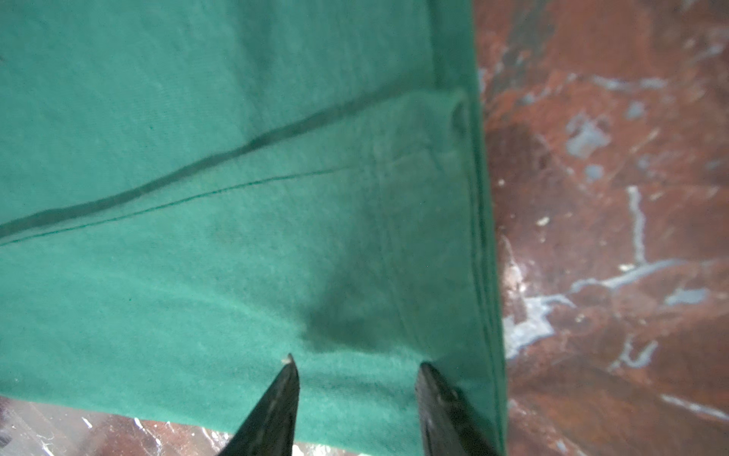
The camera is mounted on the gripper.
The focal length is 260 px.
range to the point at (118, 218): 10.0 centimeters.
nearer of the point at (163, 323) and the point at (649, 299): The point at (649, 299).
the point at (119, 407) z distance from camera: 16.0 centimeters.
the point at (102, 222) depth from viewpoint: 10.3 centimeters.
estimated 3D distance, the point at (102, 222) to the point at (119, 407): 12.9 centimeters.
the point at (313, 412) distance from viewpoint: 11.2 centimeters.
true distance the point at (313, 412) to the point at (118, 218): 10.9 centimeters.
